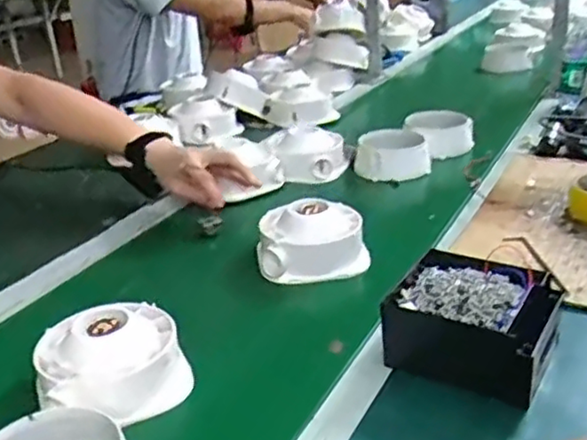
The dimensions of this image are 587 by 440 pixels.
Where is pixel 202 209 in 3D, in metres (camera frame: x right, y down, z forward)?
(-0.130, -0.015, 0.963)

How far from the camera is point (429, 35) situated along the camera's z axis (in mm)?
2180

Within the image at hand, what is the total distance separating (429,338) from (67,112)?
723mm

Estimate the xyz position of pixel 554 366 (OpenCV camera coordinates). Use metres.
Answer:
(0.248, 0.140, 0.634)

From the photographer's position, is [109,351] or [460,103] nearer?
[109,351]

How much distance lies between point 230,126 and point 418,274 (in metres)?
0.80

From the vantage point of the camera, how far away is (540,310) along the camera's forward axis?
1.949 ft

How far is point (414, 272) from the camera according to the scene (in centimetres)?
68.3

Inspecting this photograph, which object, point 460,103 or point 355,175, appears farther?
point 460,103

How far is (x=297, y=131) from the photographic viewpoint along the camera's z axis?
3.750 ft

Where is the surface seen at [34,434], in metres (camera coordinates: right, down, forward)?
(-0.196, 0.162, 0.515)

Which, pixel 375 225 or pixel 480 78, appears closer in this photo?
pixel 375 225

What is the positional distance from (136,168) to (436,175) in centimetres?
49.1

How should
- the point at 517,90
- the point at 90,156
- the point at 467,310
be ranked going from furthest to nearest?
the point at 517,90 > the point at 90,156 > the point at 467,310

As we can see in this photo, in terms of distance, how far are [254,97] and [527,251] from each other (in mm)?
768

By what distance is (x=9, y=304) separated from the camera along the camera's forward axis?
0.77 m

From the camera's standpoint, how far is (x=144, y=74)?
202.7cm

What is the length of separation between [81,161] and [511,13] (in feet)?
6.09

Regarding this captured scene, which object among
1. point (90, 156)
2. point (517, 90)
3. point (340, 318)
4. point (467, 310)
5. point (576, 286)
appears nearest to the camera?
point (467, 310)

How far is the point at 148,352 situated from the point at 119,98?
1.58 m

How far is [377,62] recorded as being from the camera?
1857mm

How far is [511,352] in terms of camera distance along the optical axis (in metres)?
0.57

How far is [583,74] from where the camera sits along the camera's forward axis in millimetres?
1282
